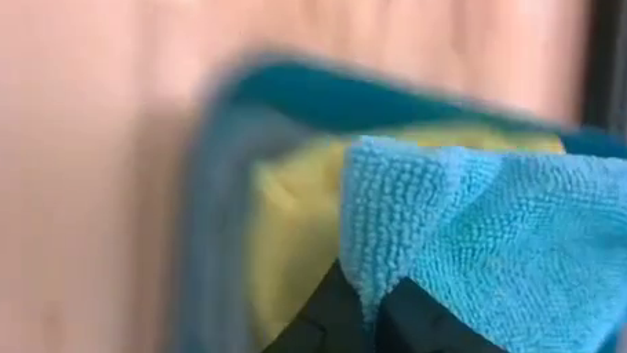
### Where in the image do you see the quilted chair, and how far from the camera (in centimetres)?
quilted chair not visible

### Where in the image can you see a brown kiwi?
no brown kiwi in view

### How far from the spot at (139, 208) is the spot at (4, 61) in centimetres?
6 cm

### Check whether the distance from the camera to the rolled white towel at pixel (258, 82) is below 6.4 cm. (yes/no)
no rolled white towel in this image

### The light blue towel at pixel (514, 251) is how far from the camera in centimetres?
12 cm

